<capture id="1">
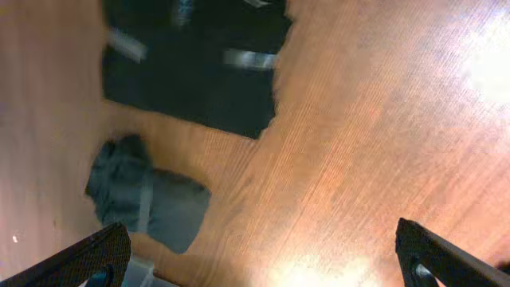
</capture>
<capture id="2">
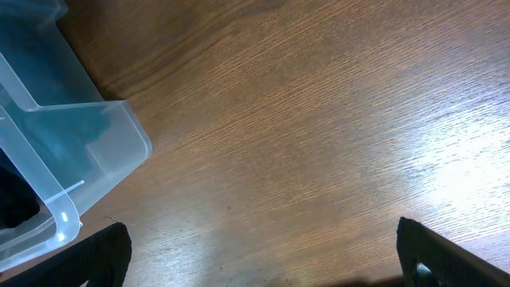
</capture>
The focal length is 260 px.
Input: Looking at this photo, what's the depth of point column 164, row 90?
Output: ~10.8 inches
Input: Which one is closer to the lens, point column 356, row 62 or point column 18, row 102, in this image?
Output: Point column 18, row 102
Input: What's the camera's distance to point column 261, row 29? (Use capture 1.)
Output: ~8.8 inches
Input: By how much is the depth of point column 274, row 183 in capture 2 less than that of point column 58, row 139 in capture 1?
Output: 3.1 inches
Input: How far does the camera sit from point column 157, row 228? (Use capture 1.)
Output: ~13.6 inches
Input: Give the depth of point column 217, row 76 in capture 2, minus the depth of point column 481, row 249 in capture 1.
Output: -1.7 inches
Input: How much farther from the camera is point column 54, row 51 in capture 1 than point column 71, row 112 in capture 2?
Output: 2.9 inches
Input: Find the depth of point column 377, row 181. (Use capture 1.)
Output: ~11.5 inches
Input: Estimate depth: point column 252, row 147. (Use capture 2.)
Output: ~10.8 inches
